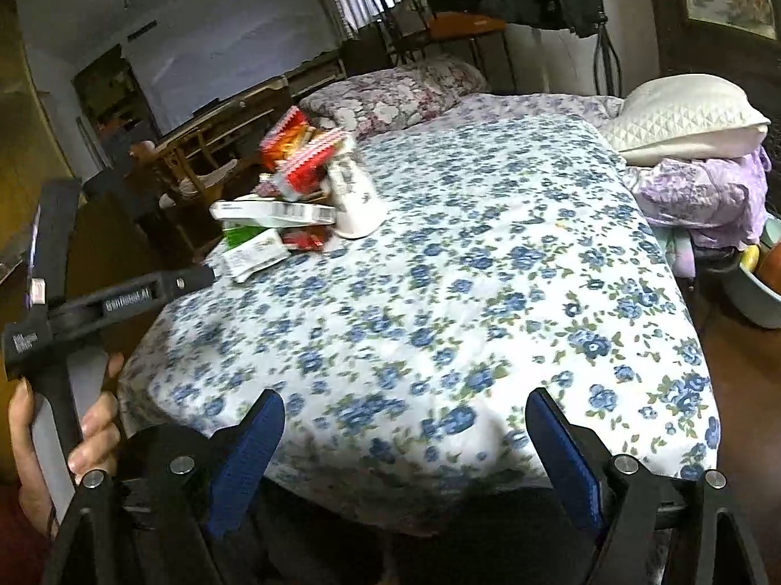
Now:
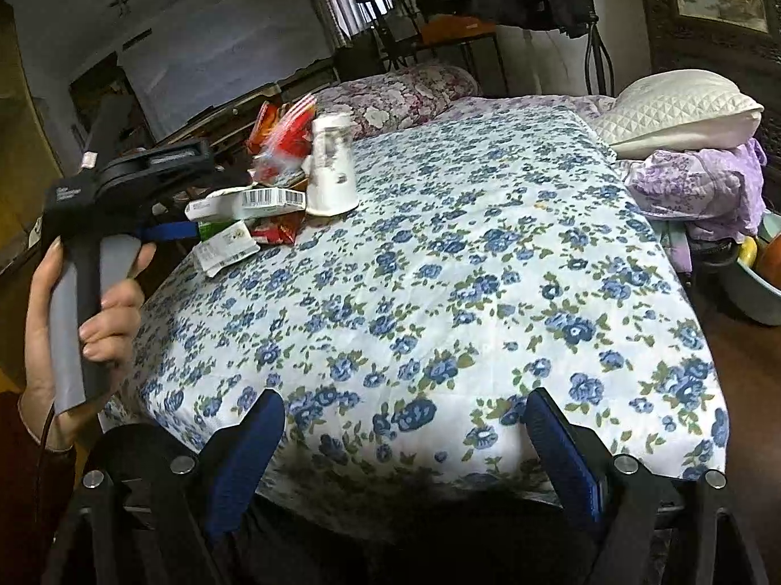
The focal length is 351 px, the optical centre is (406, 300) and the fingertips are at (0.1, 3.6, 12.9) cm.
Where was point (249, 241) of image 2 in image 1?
[280, 248]
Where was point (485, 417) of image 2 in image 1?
[518, 421]
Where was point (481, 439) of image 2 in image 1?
[516, 441]
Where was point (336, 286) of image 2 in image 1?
[372, 297]
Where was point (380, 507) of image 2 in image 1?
[416, 499]
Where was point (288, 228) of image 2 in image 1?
[317, 236]
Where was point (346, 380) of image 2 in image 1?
[393, 388]
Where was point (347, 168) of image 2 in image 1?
[369, 187]
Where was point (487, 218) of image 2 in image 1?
[513, 235]
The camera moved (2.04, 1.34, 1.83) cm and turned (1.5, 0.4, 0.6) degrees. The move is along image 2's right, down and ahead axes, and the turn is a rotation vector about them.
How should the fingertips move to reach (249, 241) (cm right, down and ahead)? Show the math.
Match in image 1: (280, 248)
Lens distortion: too large to triangulate
Depth: about 27.5 cm
Right of the camera: about -13.4 cm
Down from the camera: about -5.0 cm
Offset = (right, down, depth) - fingertips = (-13.4, -5.0, 27.5) - (0.1, 3.6, 12.9) = (-13.5, -8.6, 14.6) cm
Would the fingertips close on that exact spot? no
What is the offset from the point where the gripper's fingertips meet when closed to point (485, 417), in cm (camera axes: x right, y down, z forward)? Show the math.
Match in image 1: (518, 421)
Lens distortion: too large to triangulate
Depth: about 12.7 cm
Right of the camera: about 3.0 cm
Down from the camera: about 4.5 cm
Offset = (right, down, depth) - fingertips = (3.0, 4.5, 12.7) - (0.1, 3.6, 12.9) = (2.9, 0.9, -0.2) cm
Would the fingertips close on that exact spot? maybe
